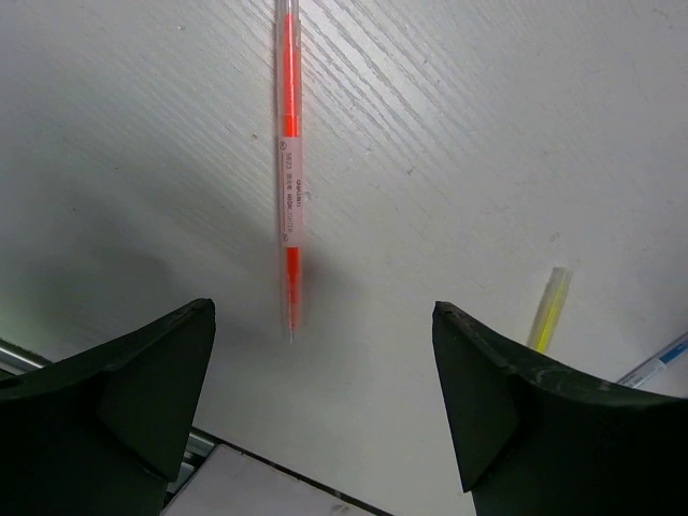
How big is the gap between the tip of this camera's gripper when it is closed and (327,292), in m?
0.063

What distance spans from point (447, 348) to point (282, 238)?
0.320ft

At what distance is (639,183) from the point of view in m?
0.235

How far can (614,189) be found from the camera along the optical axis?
0.763 feet

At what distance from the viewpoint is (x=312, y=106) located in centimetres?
17.9

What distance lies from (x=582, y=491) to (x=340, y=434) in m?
0.201

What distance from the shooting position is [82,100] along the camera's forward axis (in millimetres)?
158

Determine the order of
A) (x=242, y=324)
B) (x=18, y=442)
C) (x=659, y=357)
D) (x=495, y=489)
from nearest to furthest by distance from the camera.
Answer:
(x=18, y=442) → (x=495, y=489) → (x=242, y=324) → (x=659, y=357)

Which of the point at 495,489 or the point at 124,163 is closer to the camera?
the point at 495,489

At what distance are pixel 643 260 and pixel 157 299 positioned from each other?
27.9 centimetres

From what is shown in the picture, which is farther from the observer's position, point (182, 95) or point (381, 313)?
point (381, 313)

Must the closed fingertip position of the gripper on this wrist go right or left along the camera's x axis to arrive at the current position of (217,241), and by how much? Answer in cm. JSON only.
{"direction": "left", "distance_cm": 4.8}

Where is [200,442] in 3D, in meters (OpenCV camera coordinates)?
(-0.073, 0.098, 0.228)

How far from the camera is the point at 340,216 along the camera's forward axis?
19.9 cm

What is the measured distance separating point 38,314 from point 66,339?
0.052ft

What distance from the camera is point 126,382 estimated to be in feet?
0.293

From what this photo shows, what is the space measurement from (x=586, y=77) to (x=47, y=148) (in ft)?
0.795

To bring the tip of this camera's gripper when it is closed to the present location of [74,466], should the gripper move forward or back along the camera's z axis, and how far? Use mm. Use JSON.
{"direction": "back", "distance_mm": 77}

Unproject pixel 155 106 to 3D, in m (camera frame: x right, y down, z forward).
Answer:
(-0.071, -0.061, 0.165)

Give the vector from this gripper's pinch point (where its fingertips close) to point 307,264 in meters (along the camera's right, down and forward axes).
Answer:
(-0.008, -0.015, 0.055)

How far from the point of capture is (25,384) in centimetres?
7.5

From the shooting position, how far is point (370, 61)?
178 mm

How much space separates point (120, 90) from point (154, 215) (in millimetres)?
50

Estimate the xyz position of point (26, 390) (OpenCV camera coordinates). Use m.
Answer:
(-0.052, 0.021, 0.070)

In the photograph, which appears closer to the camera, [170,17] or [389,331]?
[170,17]

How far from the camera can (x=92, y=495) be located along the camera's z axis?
0.080 meters

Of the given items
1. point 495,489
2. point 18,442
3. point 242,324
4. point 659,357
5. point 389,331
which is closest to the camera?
point 18,442
